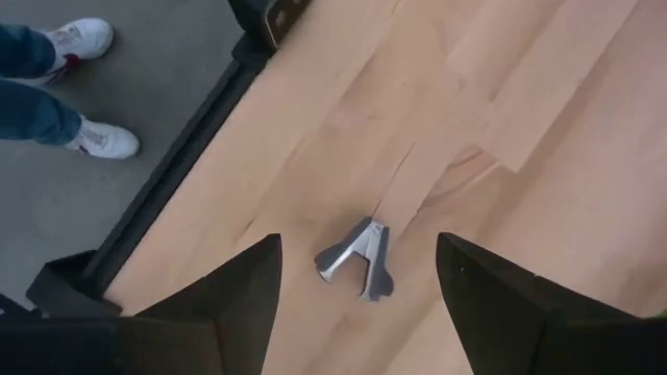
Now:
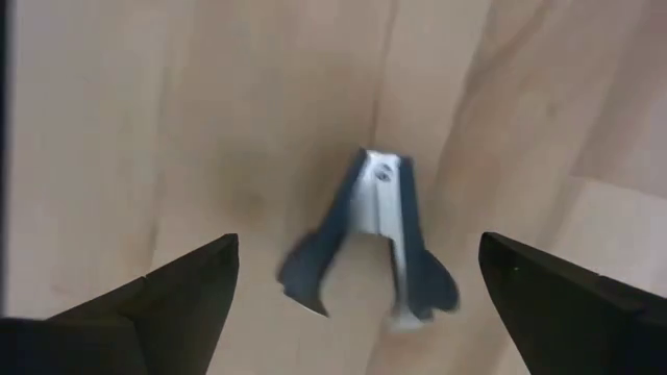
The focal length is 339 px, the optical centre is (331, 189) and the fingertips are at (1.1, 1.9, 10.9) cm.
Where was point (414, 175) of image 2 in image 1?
[388, 235]
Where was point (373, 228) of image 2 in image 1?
[362, 253]
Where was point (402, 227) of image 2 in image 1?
[376, 256]
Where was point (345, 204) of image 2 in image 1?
[355, 237]
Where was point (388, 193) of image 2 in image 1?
[374, 239]
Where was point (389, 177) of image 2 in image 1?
[377, 233]
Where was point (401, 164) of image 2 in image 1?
[383, 229]
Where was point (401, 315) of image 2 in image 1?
[364, 295]
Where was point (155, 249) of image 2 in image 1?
[247, 230]
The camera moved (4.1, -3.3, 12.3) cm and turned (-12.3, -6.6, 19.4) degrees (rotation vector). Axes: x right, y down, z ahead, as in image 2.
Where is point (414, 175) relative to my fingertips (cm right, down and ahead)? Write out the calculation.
Same point in image 1: (388, 235)
Lens distortion: small
Without the rotation = (388, 235) rotated by (12.3, 6.6, -19.4) degrees = (429, 135)
Disparity in y = 135 - 175 = -40 px
Pixels from centre = 135 - 189 = -54 px
Depth = (focal length * move down - pixels from centre * move ahead) / disparity = (339 * (-3.3) - (-54) * 12.3) / (-40) = (-1118.7 - (-664.2)) / (-40) = -454.5 / (-40) = 11.4 cm
Right of the camera = (x - centre x) * depth / focal length = (414 - 331) * 11.4 / 339 = 2.8 cm
Down from the camera = (y - centre y) * depth / focal length = (175 - 189) * 11.4 / 339 = -0.5 cm
Offset = (right, down, depth) - fingertips = (2.8, -0.5, 11.4) - (1.1, 1.9, 10.9) = (1.7, -2.4, 0.5) cm
Would closing now pinch that exact spot? no
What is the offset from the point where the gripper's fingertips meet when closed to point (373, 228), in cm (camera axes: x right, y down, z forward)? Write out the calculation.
Same point in image 1: (362, 253)
Lens distortion: small
Without the rotation = (362, 253) rotated by (12.3, 6.6, -19.4) degrees = (408, 161)
Disparity in y = 161 - 228 = -67 px
Pixels from centre = 161 - 189 = -28 px
Depth = (focal length * move down - pixels from centre * move ahead) / disparity = (339 * (-3.3) - (-28) * 12.3) / (-67) = (-1118.7 - (-344.4)) / (-67) = -774.3 / (-67) = 11.6 cm
Right of the camera = (x - centre x) * depth / focal length = (373 - 331) * 11.6 / 339 = 1.4 cm
Down from the camera = (y - centre y) * depth / focal length = (228 - 189) * 11.6 / 339 = 1.3 cm
Offset = (right, down, depth) - fingertips = (1.4, 1.3, 11.6) - (1.1, 1.9, 10.9) = (0.3, -0.6, 0.7) cm
Would closing now pinch that exact spot? maybe
